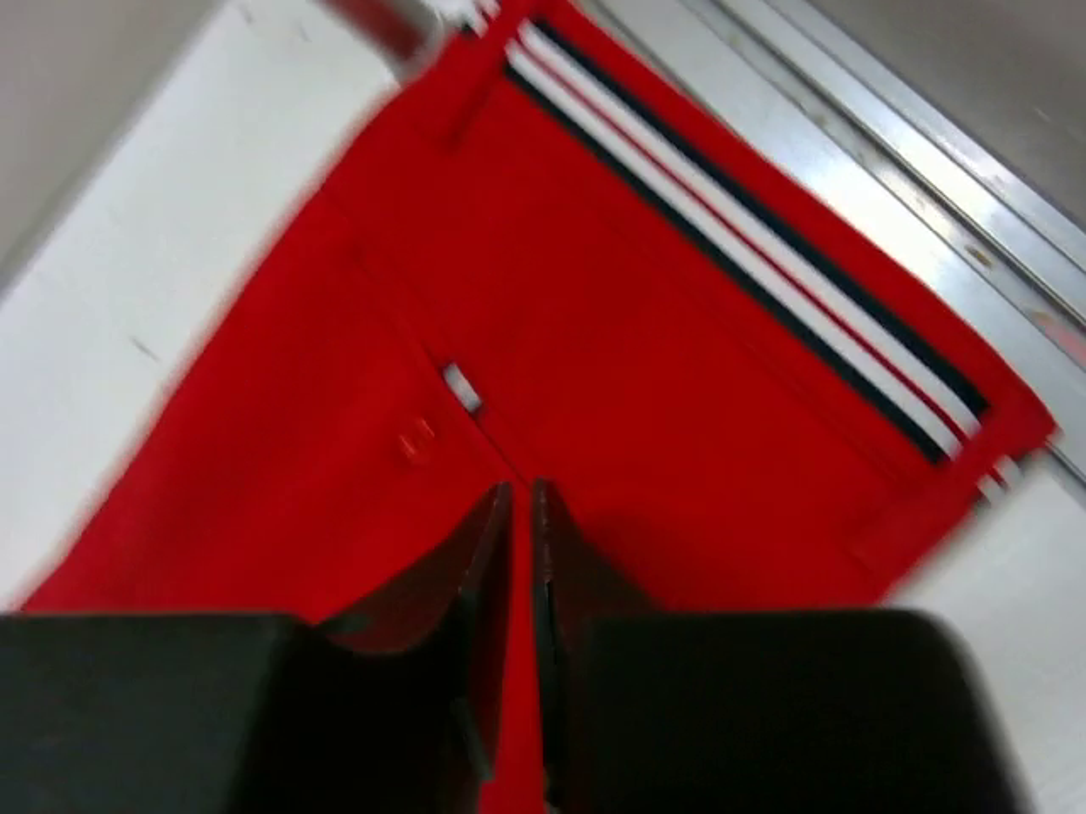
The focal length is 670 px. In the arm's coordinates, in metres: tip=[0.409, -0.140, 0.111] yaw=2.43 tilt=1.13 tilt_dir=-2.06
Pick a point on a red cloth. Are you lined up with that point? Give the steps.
Red cloth: pixel (477, 236)
Spot straight below the gripper: (628, 513)
Error right in the image ≈ -0.051 m
Error up in the image ≈ 0.102 m
Image right, in the arm's axes = (cos(yaw), sin(yaw)) = (cos(2.43), sin(2.43)) = (-0.757, 0.653)
Image up, in the arm's axes = (-sin(yaw), cos(yaw)) = (-0.653, -0.757)
Move = error right · image right + error up · image up = -0.051 · (-0.757, 0.653) + 0.102 · (-0.653, -0.757) = (-0.028, -0.111) m
Goal = tip + move = (0.409, -0.140) + (-0.028, -0.111) = (0.381, -0.251) m
Length of the move = √((-0.028)² + (-0.111)²) = 0.114 m
Lined up (within 0.02 m)? 0.114 ≥ 0.02, so no
